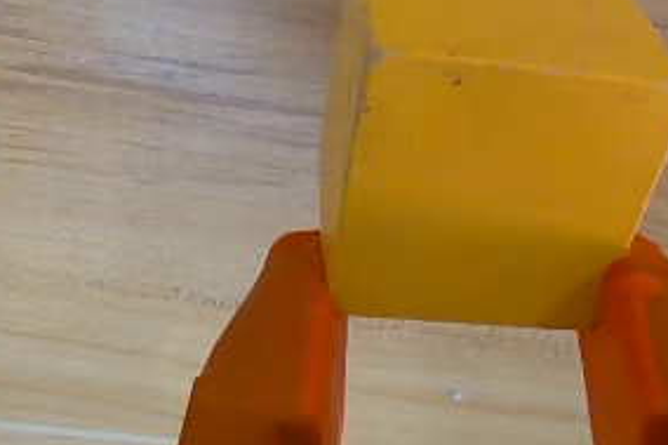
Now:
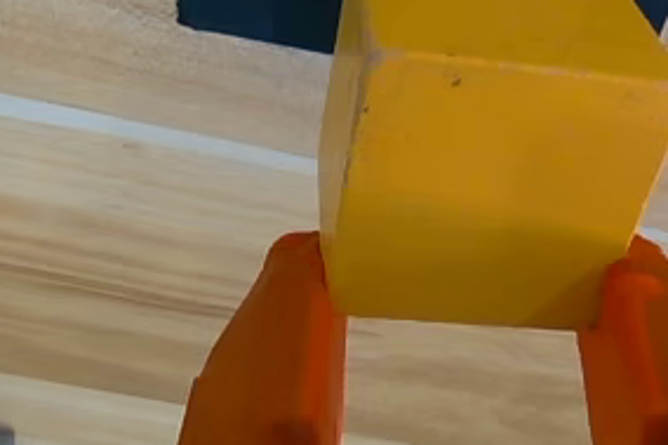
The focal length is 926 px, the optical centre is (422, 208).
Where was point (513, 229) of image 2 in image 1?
moved
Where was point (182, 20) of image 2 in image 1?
out of view
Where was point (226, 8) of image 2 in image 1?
out of view
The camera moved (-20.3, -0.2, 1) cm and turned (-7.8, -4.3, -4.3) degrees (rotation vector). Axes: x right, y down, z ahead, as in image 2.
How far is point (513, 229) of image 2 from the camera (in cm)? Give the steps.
Match in image 1: it moved, so can't triangulate
Depth by eye ≈ 11.6 cm
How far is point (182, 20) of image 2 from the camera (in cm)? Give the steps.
Match in image 1: out of view, so can't triangulate
Depth by eye ≈ 19.9 cm
